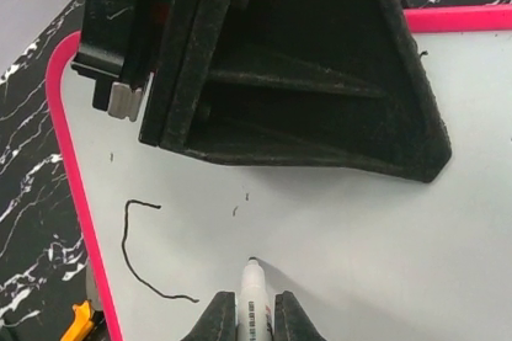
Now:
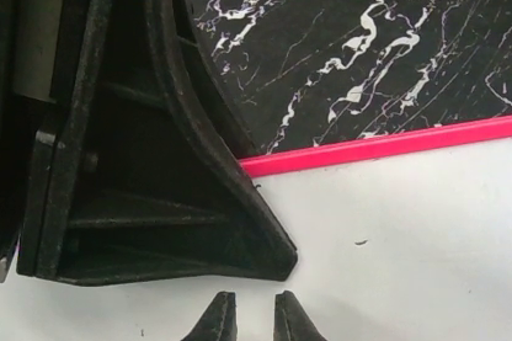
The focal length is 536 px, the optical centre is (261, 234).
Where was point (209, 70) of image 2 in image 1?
out of view
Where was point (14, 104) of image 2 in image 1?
out of view
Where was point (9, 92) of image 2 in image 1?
out of view
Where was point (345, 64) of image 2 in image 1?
out of view
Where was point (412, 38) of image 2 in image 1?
out of view
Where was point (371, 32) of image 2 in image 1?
out of view
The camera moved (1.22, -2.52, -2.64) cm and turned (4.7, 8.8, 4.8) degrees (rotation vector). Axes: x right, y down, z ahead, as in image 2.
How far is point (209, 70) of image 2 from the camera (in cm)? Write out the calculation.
Same point in image 1: out of view, so can't triangulate
Estimated depth ≈ 16.0 cm
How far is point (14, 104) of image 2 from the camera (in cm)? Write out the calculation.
Same point in image 1: out of view, so can't triangulate
Estimated depth ≈ 11.8 cm
